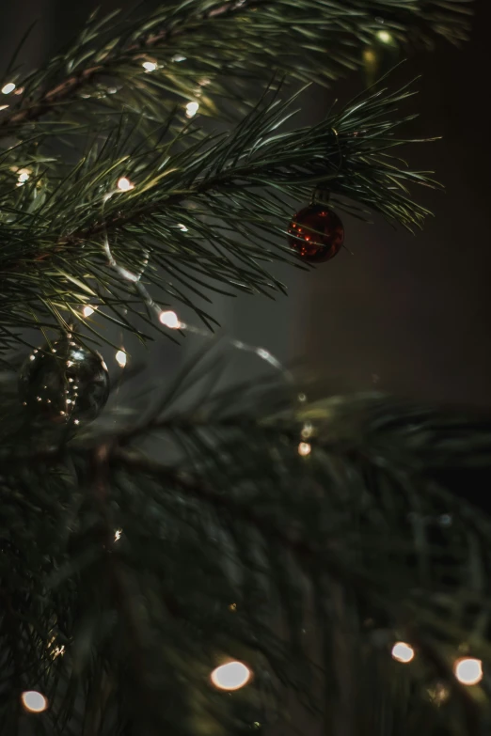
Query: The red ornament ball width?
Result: 4 cm
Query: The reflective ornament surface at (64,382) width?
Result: 6 cm
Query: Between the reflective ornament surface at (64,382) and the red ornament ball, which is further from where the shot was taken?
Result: The red ornament ball
